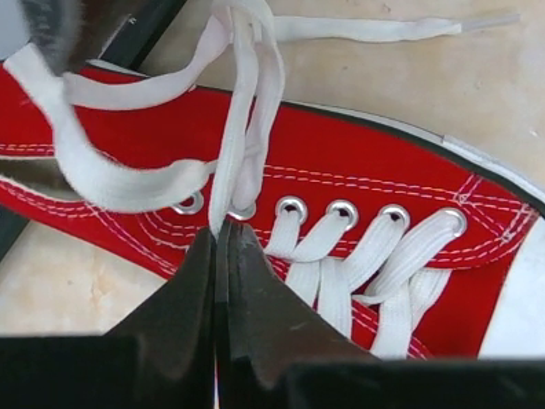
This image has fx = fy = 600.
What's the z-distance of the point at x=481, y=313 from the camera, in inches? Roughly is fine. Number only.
7
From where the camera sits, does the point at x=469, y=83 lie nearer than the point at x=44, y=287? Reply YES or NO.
YES
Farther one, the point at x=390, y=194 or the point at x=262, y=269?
point at x=390, y=194
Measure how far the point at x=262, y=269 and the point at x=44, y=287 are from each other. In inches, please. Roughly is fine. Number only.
8
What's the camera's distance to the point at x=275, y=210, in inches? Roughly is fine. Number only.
7
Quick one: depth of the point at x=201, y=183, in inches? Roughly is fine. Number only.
7
